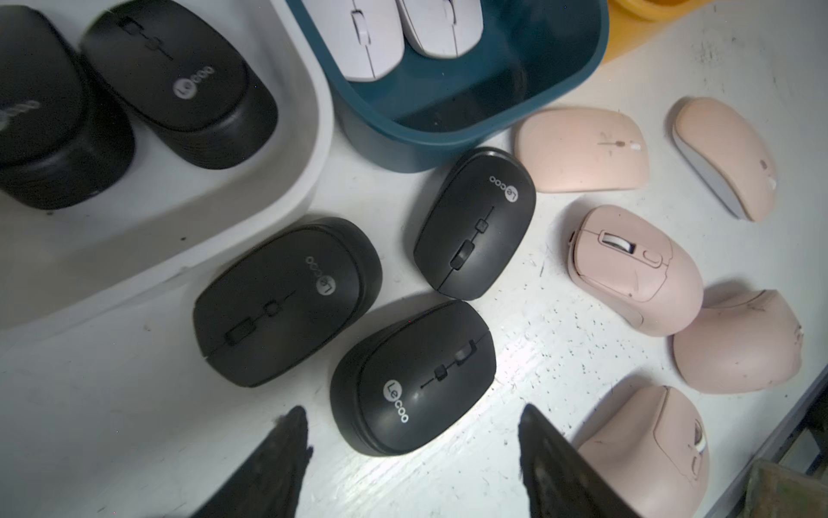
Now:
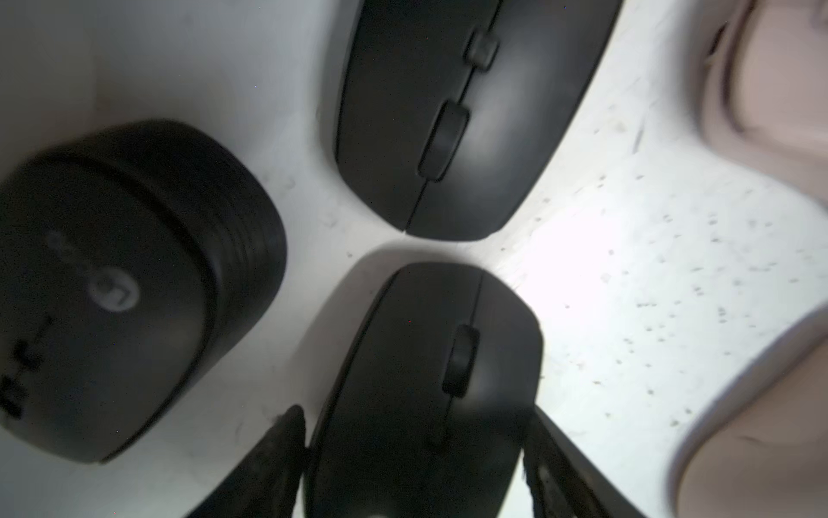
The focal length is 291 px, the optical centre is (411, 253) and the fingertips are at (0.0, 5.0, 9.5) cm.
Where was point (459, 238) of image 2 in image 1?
[461, 297]
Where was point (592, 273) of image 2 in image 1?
[520, 332]
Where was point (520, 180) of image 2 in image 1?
[490, 277]
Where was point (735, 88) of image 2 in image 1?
[575, 257]
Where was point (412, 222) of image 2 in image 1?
[442, 286]
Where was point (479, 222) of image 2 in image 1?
[471, 291]
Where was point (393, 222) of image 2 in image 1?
[433, 284]
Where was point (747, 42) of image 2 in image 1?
[578, 241]
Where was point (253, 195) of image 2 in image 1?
[375, 257]
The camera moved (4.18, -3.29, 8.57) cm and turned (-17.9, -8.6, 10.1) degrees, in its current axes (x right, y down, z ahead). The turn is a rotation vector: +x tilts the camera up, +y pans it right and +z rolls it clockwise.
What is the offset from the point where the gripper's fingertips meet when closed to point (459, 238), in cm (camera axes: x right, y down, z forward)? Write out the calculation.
Match in image 1: (461, 297)
Lens distortion: small
Corrected for the turn = (461, 297) rotated by (17.9, 8.6, -10.1) degrees = (507, 192)
Parallax in x = 507 - 459 = 48 px
Pixels from centre = 507 - 411 = 96 px
Depth = (focal length * move right - pixels from centre * move ahead) / parallax = (291 * 4.18 - 96 * 8.57) / 48 = (1216.38 - 822.72) / 48 = 393.66 / 48 = 8.2 cm
Right of the camera = (x - centre x) * depth / focal length = (459 - 411) * 8.2 / 291 = 1.4 cm
Down from the camera = (y - centre y) * depth / focal length = (238 - 253) * 8.2 / 291 = -0.4 cm
Offset = (right, down, depth) - fingertips = (1.4, -0.4, 8.2) - (0.0, 5.0, 9.5) = (1.4, -5.4, -1.3) cm
Is that point where the fingertips would close? no
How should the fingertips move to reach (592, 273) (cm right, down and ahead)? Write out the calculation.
Match in image 1: (520, 332)
Lens distortion: small, but non-square pixels can throw off triangulation
Depth ~ 10.2 cm
Right of the camera = (x - centre x) * depth / focal length = (592 - 411) * 10.2 / 291 = 6.3 cm
Down from the camera = (y - centre y) * depth / focal length = (273 - 253) * 10.2 / 291 = 0.7 cm
Offset = (right, down, depth) - fingertips = (6.3, 0.7, 10.2) - (0.0, 5.0, 9.5) = (6.3, -4.3, 0.7) cm
Is that point where the fingertips would close? no
